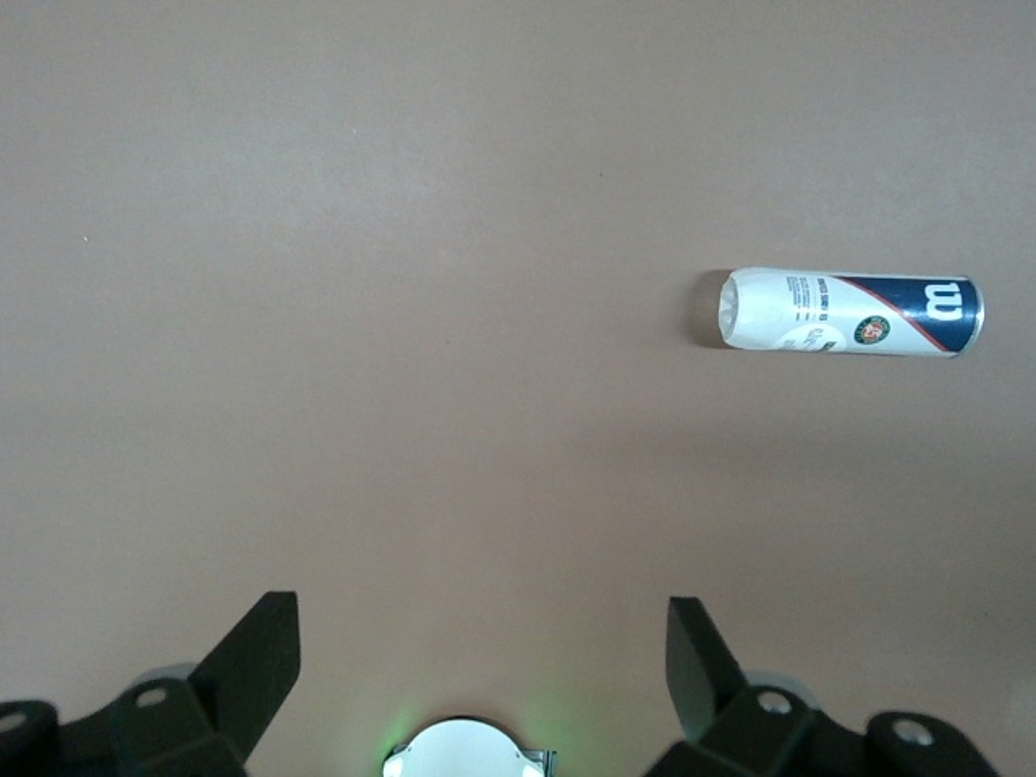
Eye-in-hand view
How long is the can at (774, 308) physically (centimeters)? Roughly is fine. Answer in a sentence.
Lengthwise, the can at (774, 308) comes in at around 22 cm.
Could you tell me the width of the can at (774, 308) (centimeters)? Roughly is fine. Answer in a sentence.
To fit around the can at (774, 308), the fingers should spread 7 cm.
Please report the distance between the lens and the can at (774, 308). Answer in centimeters. Roughly is fine. Answer in a sentence.
The can at (774, 308) appears at a camera distance of 55 cm.
